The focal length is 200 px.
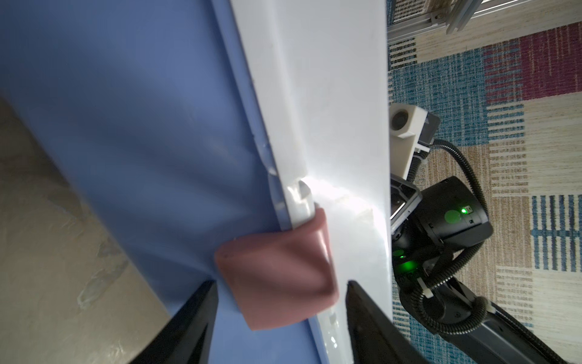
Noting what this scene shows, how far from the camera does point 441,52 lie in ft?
1.689

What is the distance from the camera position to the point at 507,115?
1.548 feet

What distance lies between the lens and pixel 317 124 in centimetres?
6.6

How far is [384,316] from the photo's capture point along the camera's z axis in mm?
69

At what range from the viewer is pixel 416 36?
533mm

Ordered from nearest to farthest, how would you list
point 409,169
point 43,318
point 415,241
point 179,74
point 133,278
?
point 179,74, point 43,318, point 133,278, point 409,169, point 415,241

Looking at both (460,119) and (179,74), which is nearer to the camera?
(179,74)

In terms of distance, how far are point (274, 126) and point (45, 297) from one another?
158 mm

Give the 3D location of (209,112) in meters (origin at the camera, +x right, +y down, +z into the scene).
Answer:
(-0.020, -0.017, 0.060)

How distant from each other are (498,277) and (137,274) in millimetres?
753

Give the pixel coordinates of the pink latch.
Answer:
(276,277)

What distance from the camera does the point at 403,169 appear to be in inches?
8.47

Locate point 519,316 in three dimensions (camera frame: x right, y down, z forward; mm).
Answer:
(578, 316, 490)

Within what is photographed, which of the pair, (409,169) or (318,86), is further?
(409,169)

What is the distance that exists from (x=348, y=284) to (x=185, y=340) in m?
0.066

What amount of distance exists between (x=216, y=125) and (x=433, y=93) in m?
0.656

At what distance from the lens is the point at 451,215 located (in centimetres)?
23.1

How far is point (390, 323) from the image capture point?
0.066 m
